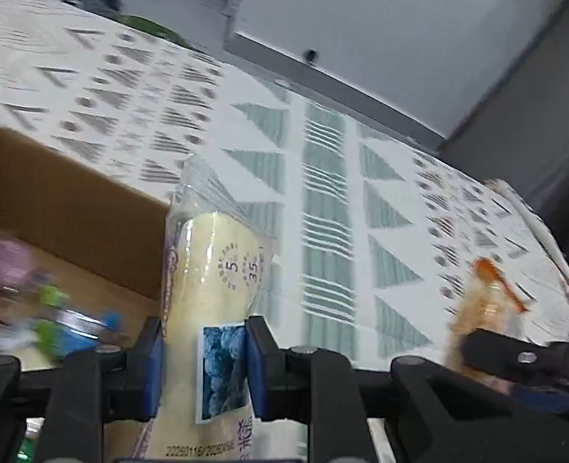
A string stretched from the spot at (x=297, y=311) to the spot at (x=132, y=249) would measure 16.7 cm.
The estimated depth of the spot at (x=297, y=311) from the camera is 42.2 cm.
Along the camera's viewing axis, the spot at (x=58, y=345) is 26.5 cm out.
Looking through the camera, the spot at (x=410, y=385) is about 9.0 cm away.
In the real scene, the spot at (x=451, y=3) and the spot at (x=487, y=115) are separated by 42.9 cm, point to point.
